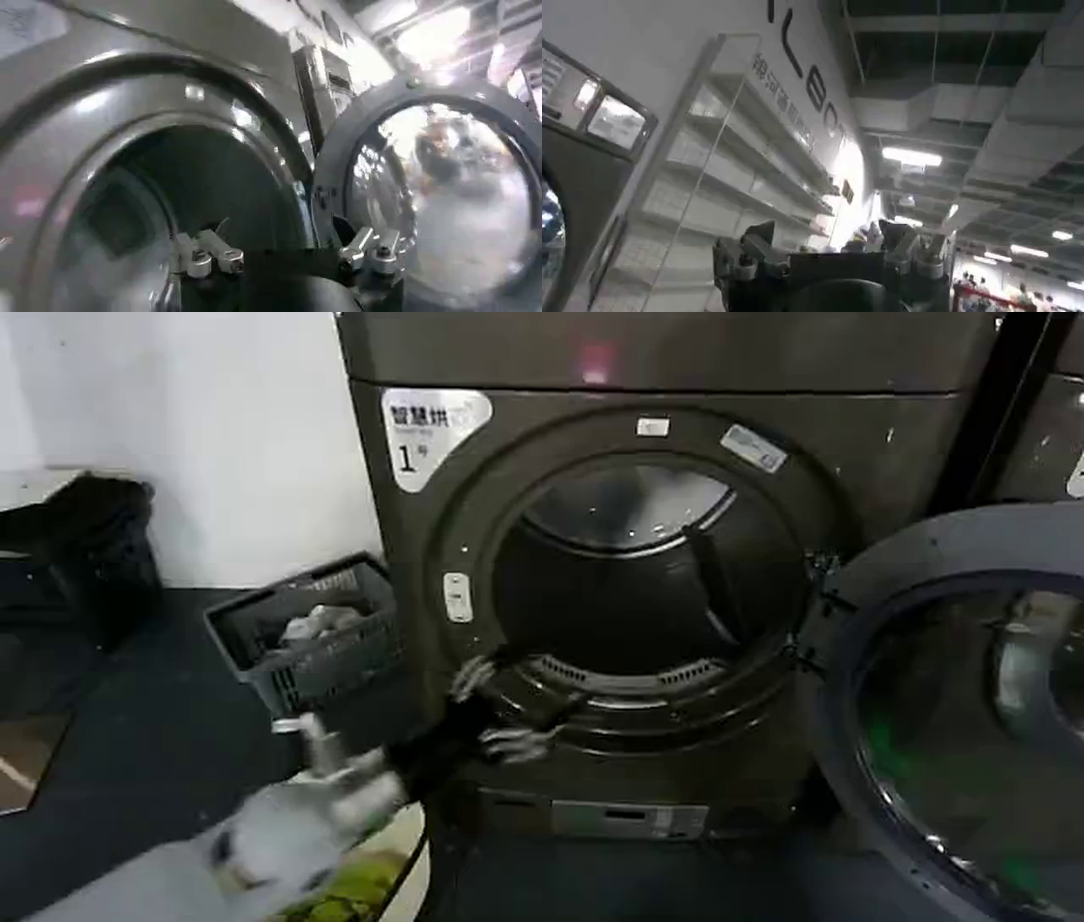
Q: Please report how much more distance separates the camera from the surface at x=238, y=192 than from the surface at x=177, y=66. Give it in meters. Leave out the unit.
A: 0.097
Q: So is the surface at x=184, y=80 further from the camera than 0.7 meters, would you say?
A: no
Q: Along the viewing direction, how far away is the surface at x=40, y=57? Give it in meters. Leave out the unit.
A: 0.276
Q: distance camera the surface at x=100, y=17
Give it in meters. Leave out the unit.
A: 0.333
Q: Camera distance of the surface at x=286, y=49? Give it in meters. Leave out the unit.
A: 0.701
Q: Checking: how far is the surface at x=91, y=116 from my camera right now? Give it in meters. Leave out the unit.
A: 0.304
